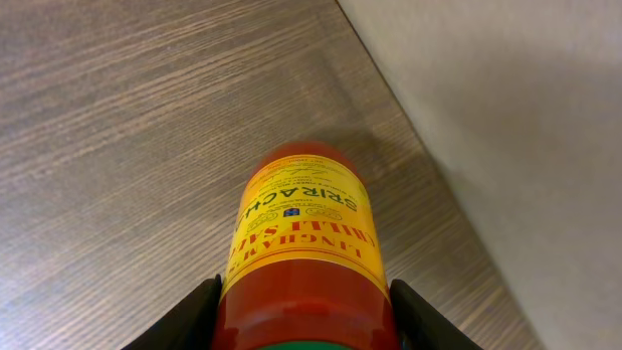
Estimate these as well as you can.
How do the spot at <207, 45> and the spot at <229, 304> compare, which is closer to the camera?
Comparing the spot at <207, 45> and the spot at <229, 304>, the smaller distance from the camera belongs to the spot at <229, 304>.

How do the spot at <595, 84> and the spot at <579, 313> compare, which is closer to the camera?
Comparing the spot at <595, 84> and the spot at <579, 313>, the smaller distance from the camera belongs to the spot at <595, 84>.

How do the spot at <407, 210> and the spot at <110, 81> compare, which is closer to the camera?
Comparing the spot at <407, 210> and the spot at <110, 81>, the smaller distance from the camera belongs to the spot at <110, 81>.

Camera distance of the spot at <242, 83>?
The distance from the camera to the spot at <242, 83> comes out to 217 millimetres.

How far is it from the spot at <207, 45> over to the spot at <242, 83>?
Measured point to point, the spot at <207, 45> and the spot at <242, 83> are 34 millimetres apart.

